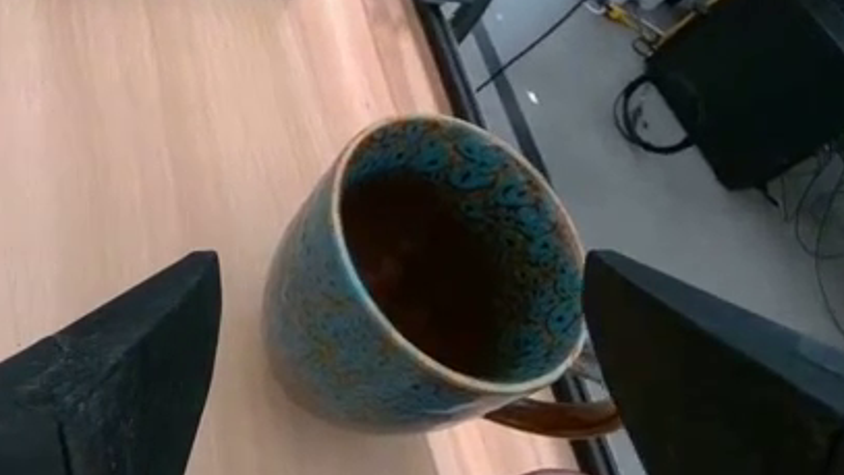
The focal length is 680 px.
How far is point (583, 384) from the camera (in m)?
0.532
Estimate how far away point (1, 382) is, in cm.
6.4
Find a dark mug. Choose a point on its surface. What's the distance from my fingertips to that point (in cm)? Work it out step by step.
Where the fingertips would meet: at (415, 276), depth ≈ 10.9 cm
Dark mug: at (424, 291), depth ≈ 29.4 cm
Ahead = object depth - fingertip depth = 29.4 - 10.9 = 18.5 cm
Right of the fingertips ≈ 2.2 cm
Down from the fingertips ≈ 3.8 cm
Distance = √(ahead² + right² + down²) = √(18.5² + 2.2² + 3.8²) = 19.0 cm
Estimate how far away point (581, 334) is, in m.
0.220
